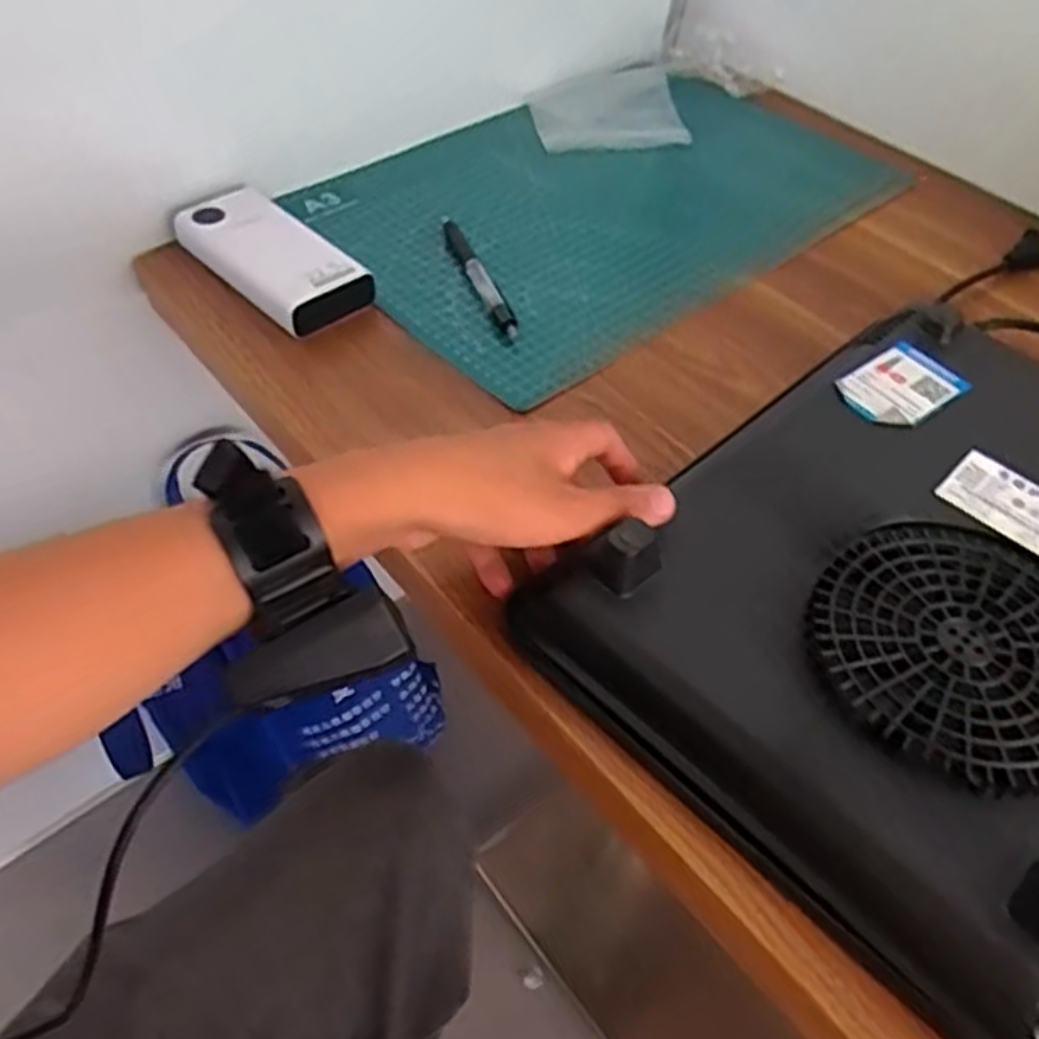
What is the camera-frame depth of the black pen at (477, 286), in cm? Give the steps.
Opposite edges: (442, 221), (516, 337)
Real size across the view ≈ 9.4 cm
Apparent size = √((516 − 442)² + (337 − 221)²) = 138 px
Focal length ≈ 910 px
Distance from the camera = focal length × real size ÷ apparent size = 910 × 9.4 ÷ 138 = 62.0 cm
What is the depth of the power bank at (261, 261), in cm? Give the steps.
Opposite edges: (202, 201), (347, 316)
Real size across the view ≈ 12.5 cm
Apparent size = √((347 − 202)² + (316 − 201)²) = 185 px
Distance from the camera = focal length × real size ÷ apparent size = 910 × 12.5 ÷ 185 = 61.5 cm
